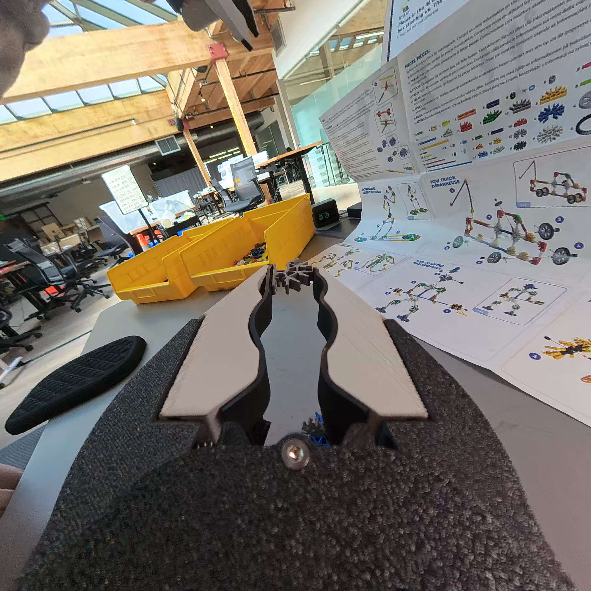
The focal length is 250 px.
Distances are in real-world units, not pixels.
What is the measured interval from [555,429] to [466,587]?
0.183 meters

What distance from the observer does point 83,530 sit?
45 millimetres

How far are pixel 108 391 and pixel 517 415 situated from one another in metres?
0.455

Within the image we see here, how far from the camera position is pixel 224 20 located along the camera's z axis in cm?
27.9

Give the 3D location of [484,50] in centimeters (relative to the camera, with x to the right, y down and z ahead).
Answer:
(18.3, -23.8, 24.1)

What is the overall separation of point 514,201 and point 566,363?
0.192 metres

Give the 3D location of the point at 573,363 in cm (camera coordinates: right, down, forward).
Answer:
(20.4, 5.0, 18.2)

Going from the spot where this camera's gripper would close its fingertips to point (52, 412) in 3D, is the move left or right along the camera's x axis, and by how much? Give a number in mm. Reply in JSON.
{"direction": "left", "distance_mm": 327}

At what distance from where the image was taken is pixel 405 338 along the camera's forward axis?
0.285 feet

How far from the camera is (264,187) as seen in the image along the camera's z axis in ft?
14.418

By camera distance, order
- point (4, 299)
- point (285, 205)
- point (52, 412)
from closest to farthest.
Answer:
point (52, 412) < point (285, 205) < point (4, 299)

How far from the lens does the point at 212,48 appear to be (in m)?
4.467

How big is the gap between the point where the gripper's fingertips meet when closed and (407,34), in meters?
0.420

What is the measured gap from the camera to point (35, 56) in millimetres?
3434

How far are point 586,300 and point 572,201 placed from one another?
97mm

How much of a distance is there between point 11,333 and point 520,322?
4.849 metres

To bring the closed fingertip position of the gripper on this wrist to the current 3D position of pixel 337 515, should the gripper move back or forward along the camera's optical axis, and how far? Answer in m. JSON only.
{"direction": "back", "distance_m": 0.109}

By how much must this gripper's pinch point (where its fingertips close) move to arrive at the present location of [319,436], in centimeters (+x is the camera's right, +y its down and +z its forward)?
(1.8, 12.1, 3.5)

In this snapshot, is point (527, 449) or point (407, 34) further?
point (407, 34)

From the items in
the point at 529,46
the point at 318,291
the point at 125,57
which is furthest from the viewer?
the point at 125,57

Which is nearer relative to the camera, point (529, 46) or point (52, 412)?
point (529, 46)

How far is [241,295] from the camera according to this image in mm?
108

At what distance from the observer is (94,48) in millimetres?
3712

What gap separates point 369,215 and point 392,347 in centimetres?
50.2

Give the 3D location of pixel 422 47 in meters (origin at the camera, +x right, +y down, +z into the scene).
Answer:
(0.142, -0.277, 0.276)

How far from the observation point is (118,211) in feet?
8.489

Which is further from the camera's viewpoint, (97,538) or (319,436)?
(319,436)
